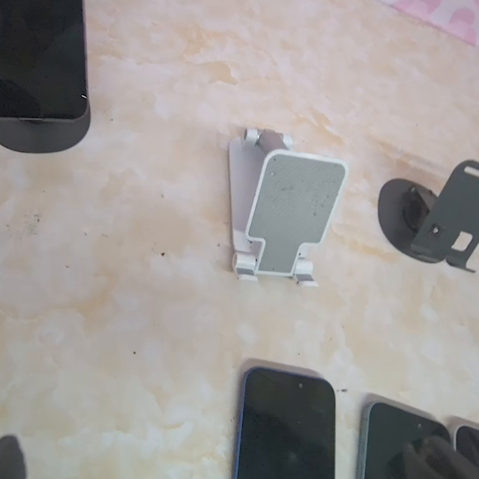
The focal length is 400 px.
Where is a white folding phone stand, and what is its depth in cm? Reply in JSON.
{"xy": [284, 184], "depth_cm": 28.2}
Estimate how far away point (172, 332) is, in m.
0.293
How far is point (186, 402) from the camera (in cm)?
27.8
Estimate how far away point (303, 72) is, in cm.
43.8
